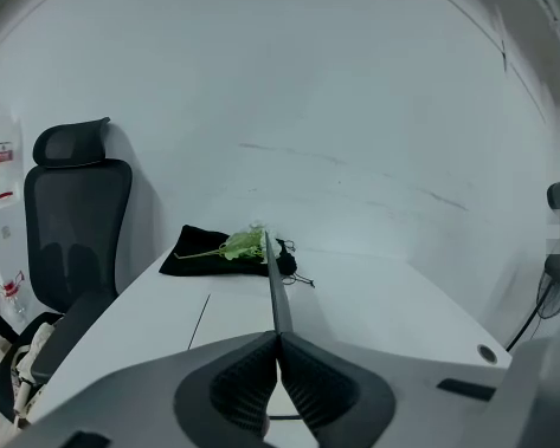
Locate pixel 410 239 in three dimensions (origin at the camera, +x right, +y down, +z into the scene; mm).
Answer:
(541, 52, 654)

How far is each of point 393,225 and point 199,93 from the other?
80.5cm

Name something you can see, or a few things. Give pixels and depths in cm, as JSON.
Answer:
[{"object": "black cloth", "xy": [193, 266], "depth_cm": 38.7}]

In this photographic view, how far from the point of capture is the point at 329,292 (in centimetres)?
39.5

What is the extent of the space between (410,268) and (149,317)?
2.761 ft

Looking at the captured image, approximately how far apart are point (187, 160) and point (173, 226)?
0.231m

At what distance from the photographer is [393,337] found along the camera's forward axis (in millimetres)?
271

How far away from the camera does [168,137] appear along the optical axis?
0.497 metres

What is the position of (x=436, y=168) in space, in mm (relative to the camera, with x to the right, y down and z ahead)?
(616, -238, 580)

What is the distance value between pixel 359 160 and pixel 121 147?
80.8 centimetres

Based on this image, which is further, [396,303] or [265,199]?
[265,199]

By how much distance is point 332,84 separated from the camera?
48.9 centimetres

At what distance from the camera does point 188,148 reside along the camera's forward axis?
1.683 feet

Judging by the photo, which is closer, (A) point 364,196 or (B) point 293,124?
(B) point 293,124

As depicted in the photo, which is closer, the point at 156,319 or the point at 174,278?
the point at 156,319

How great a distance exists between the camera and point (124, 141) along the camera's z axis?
48.0 centimetres

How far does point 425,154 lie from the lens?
0.563 meters

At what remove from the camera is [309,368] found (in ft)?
0.228
